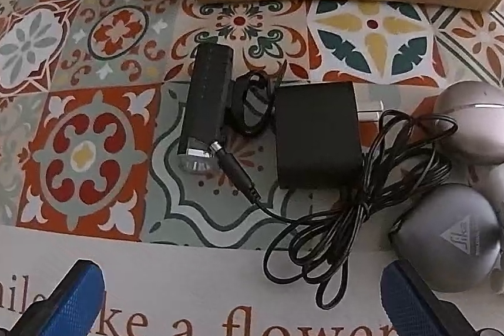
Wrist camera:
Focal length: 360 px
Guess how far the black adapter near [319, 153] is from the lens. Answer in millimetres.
167

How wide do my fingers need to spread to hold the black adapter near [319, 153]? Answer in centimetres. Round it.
4

